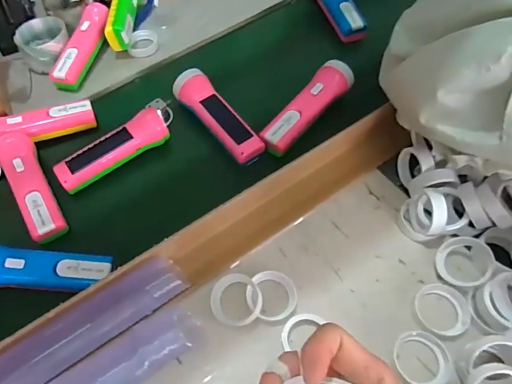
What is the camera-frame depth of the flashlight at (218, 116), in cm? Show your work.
Edges: (179, 75), (258, 157)
True size across the view: about 15.9 cm
Apparent size = sqrt((258 - 179)^2 + (157 - 75)^2) = 114 px
Focal length: about 390 px
Distance = focal length * true size / apparent size = 390 * 15.9 / 114 = 54.4 cm
